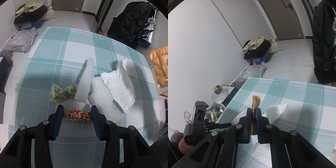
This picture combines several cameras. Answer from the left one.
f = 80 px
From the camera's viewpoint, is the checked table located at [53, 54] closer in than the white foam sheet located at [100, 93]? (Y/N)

N.

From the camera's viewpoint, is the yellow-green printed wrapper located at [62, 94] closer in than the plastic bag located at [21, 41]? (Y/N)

Y.

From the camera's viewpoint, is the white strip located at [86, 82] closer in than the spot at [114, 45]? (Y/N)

Y.

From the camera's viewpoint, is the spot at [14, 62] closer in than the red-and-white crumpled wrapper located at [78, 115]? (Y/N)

N.

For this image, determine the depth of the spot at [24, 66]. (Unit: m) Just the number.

0.128

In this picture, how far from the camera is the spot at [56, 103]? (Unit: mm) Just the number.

120

